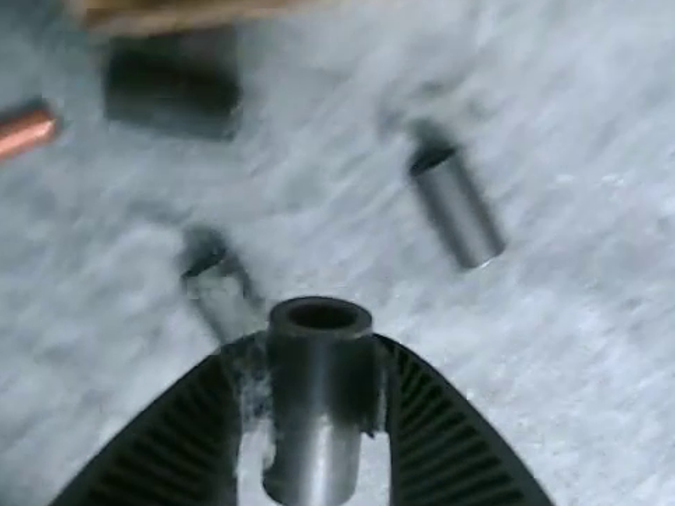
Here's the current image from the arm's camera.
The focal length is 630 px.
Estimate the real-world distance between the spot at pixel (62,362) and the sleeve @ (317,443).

around 4.5 inches

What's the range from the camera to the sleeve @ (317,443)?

around 4.5 inches

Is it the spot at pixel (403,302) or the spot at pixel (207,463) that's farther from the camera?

the spot at pixel (403,302)

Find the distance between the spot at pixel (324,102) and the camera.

around 7.3 inches

